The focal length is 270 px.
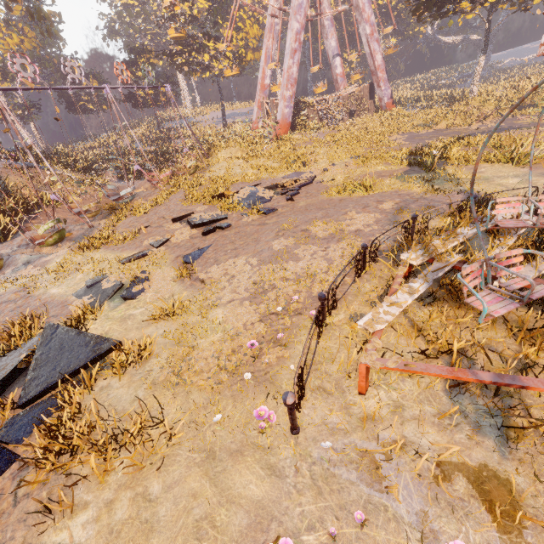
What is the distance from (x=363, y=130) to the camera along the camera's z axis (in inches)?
1068

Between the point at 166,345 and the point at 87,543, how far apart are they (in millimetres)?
3047

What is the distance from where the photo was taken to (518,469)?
2924 millimetres

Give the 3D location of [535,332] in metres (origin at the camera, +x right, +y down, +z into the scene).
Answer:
(3.93, 0.91, 4.06)

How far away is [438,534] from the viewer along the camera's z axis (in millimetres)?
2605

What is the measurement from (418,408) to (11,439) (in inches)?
246

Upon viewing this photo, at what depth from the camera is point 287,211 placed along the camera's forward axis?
37.8 feet

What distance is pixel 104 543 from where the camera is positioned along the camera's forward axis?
2.90 meters

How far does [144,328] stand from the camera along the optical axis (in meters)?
6.38

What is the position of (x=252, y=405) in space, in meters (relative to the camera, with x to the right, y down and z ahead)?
(-0.28, 1.96, 3.98)

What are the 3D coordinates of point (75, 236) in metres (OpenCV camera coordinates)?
(-9.77, -1.75, 13.51)

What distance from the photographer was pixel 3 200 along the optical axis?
15.6 meters

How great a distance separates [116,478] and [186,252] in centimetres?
705

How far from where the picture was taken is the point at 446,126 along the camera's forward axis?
24484 mm

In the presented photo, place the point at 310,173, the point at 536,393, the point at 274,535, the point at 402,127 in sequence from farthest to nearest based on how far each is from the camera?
1. the point at 402,127
2. the point at 310,173
3. the point at 536,393
4. the point at 274,535

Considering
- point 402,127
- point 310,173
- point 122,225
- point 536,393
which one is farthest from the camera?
point 402,127

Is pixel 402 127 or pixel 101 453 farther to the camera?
pixel 402 127

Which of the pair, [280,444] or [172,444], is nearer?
[280,444]

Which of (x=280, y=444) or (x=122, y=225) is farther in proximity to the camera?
(x=122, y=225)

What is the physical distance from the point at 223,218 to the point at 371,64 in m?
31.9

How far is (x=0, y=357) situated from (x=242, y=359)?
18.4ft

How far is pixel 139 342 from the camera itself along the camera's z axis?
5953mm

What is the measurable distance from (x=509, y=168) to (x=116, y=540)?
1575cm
